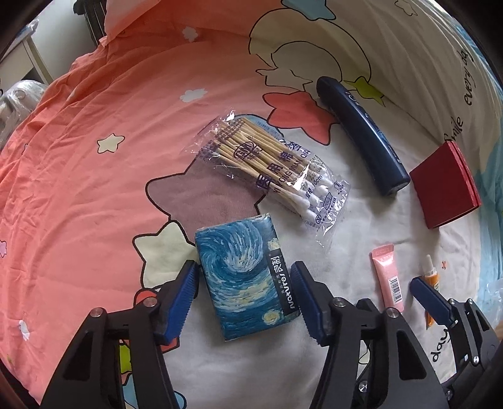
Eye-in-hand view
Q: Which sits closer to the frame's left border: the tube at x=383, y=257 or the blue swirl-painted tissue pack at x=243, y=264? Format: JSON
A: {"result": "the blue swirl-painted tissue pack"}
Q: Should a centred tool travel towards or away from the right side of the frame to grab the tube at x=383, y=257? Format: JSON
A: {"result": "towards"}
